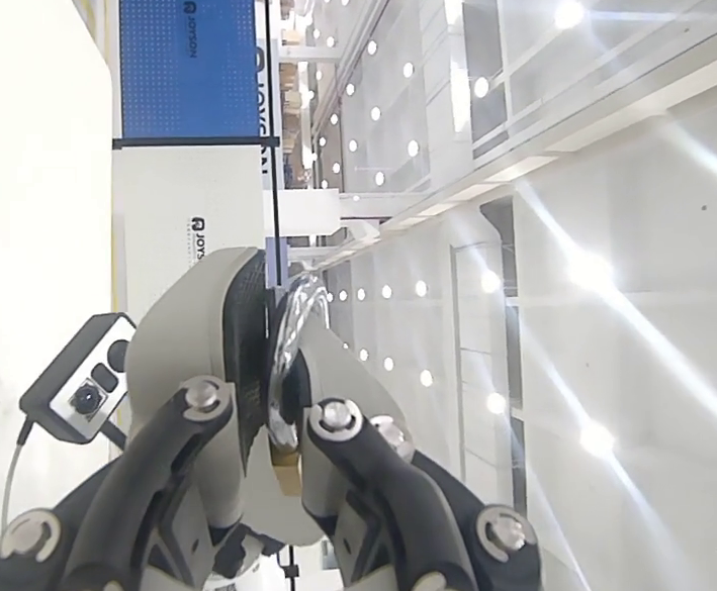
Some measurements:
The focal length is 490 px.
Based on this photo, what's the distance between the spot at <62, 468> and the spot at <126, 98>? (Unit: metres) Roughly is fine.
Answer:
3.0
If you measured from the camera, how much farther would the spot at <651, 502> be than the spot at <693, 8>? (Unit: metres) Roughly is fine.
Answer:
1.1
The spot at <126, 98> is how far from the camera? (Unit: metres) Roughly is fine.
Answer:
2.8
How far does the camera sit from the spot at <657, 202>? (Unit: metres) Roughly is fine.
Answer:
5.5
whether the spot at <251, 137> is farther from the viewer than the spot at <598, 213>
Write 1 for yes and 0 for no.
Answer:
0
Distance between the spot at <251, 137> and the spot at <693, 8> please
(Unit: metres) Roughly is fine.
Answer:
4.4
